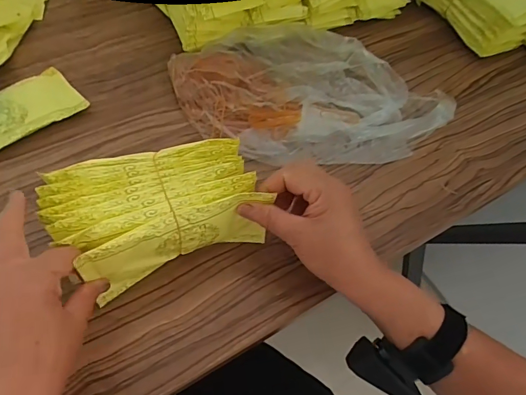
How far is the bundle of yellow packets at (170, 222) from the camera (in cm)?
37.5
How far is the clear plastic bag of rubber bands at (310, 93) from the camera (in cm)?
49.7
